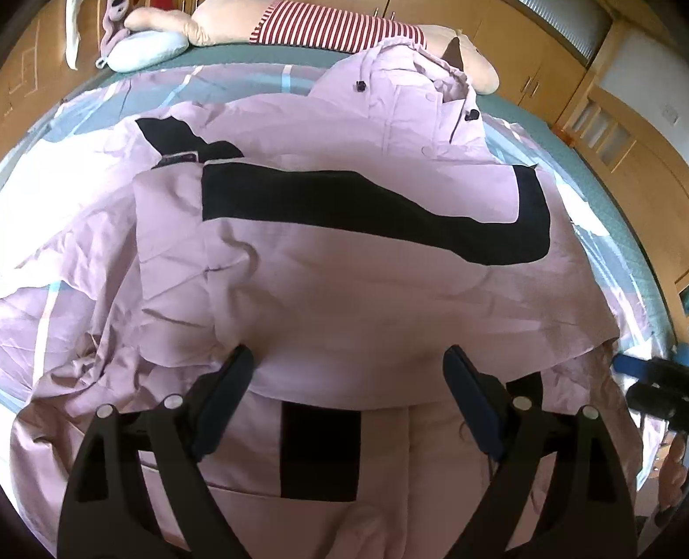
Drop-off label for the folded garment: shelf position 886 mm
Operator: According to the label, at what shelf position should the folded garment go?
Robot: 886 mm
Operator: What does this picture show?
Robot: A gripper with two dark fingers reaches toward a pale pinkish jacket with black trim, folded on a bed with plaid bedding and soft toys at the far end.
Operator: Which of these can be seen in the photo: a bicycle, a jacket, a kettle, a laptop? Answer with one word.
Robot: Jacket
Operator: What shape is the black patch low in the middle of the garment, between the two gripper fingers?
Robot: Roughly a rectangle
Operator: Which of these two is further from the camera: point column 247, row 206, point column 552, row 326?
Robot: point column 552, row 326
